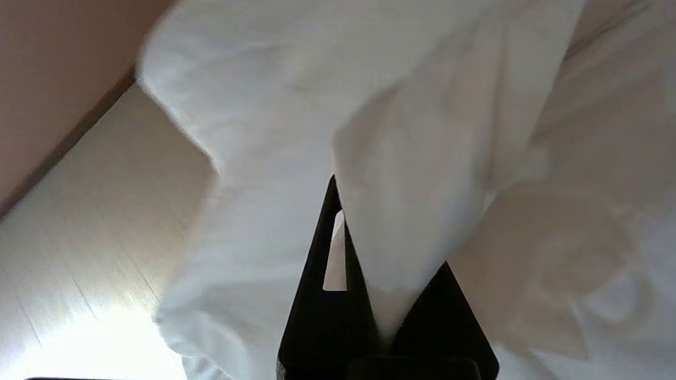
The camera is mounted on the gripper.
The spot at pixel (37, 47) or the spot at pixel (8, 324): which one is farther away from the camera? Looks like the spot at pixel (8, 324).
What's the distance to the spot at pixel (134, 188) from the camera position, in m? I'd estimate 1.34 metres.
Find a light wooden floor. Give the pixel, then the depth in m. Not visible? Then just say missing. (77, 241), 1.36 metres
